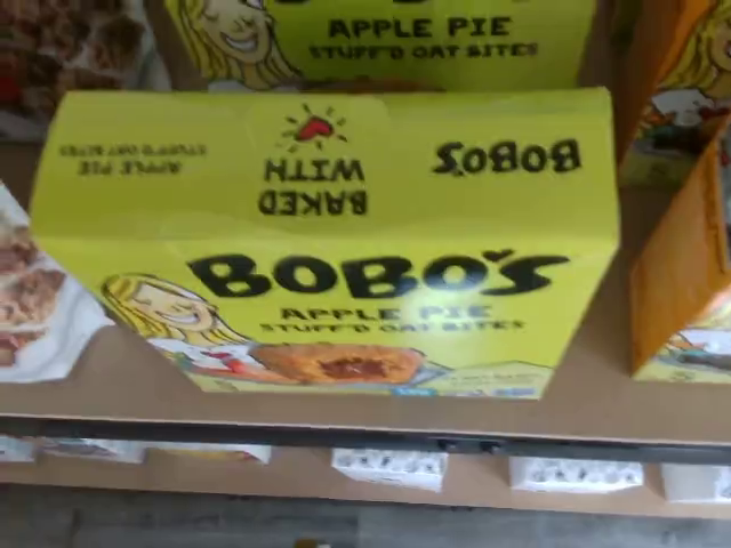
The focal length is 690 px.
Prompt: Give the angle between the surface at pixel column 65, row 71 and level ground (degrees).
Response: 81

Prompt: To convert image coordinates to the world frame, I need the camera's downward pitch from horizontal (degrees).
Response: 70

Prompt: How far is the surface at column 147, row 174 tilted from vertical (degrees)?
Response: 88

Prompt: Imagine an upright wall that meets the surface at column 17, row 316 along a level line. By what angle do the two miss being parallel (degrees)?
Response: 11

